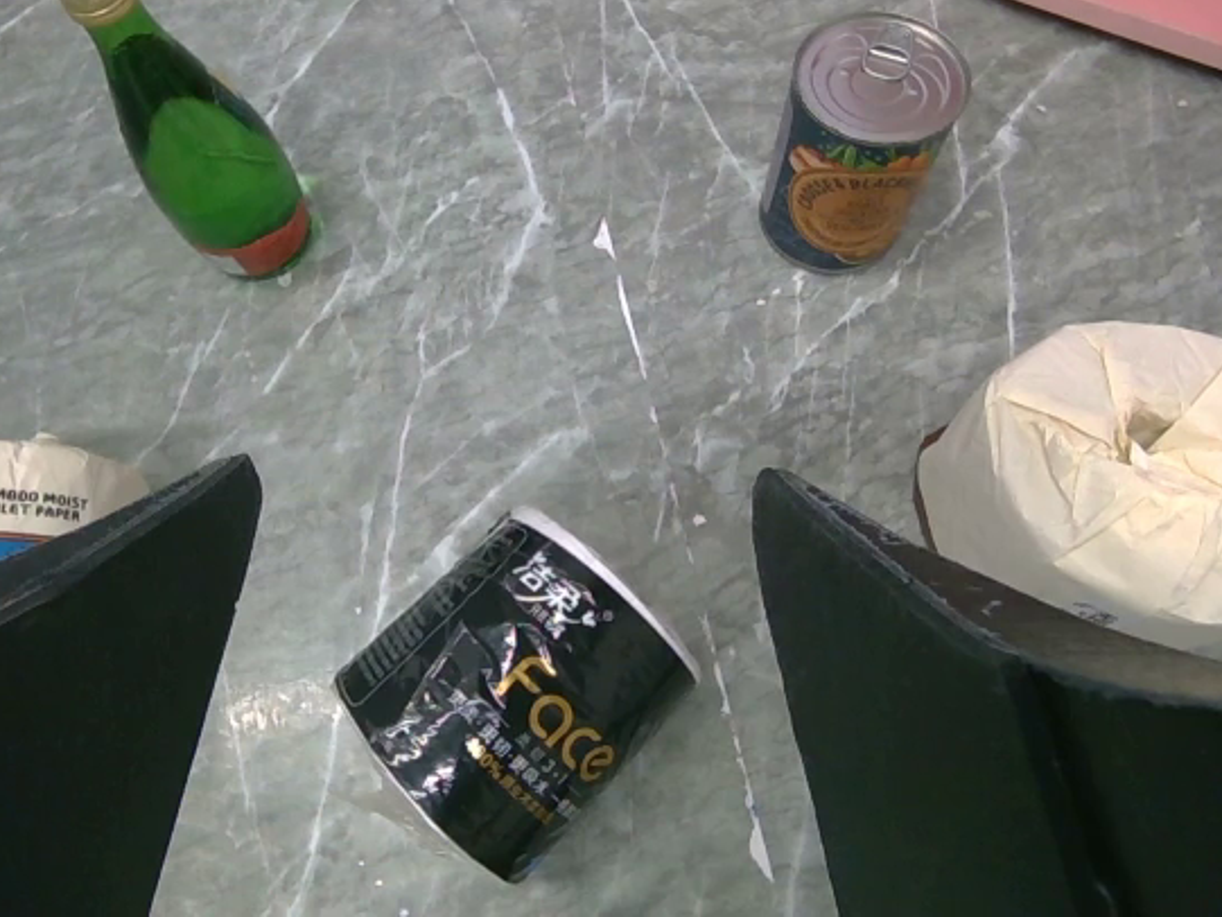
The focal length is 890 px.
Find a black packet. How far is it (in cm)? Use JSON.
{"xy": [518, 703], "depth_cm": 29.7}
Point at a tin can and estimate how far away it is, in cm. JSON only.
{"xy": [861, 141], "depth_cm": 36.9}
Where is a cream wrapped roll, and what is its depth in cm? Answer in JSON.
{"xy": [1128, 488], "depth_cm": 28.1}
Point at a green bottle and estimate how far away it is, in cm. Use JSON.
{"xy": [202, 150], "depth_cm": 40.3}
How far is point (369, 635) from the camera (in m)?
0.405
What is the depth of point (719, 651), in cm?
39.1
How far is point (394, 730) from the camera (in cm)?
29.6
